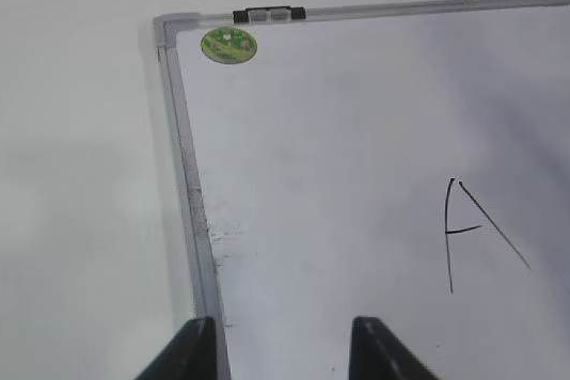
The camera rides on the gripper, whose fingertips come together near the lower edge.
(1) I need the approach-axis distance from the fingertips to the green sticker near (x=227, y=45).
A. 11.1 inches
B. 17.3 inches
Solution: B
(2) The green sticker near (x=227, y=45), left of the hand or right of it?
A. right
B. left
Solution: B
